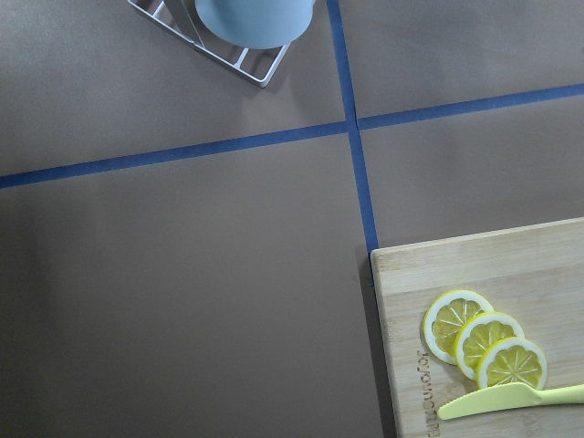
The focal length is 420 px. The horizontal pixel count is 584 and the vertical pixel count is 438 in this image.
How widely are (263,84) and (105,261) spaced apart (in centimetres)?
19.7

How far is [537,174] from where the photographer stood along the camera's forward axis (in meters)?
0.36

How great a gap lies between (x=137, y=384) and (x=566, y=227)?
374 millimetres

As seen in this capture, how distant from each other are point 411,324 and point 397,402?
0.07 metres

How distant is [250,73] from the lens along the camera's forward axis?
35.4 cm

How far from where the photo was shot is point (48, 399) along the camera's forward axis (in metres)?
0.35

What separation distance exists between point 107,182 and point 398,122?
248 millimetres

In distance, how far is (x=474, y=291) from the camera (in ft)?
1.12

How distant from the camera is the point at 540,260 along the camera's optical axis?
1.125ft

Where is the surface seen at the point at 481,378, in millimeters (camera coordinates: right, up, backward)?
(148, -123, -333)

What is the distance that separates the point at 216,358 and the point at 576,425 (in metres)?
0.30

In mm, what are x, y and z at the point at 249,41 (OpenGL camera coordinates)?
(-26, 109, -258)

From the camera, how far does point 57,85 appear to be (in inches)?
13.96

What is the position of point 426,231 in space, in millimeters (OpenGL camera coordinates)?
(112, -8, -355)

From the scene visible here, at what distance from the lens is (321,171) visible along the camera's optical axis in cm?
35.5

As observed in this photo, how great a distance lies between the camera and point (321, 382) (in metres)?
0.35

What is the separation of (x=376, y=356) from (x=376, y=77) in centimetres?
23.4

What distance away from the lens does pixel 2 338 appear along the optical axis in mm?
350
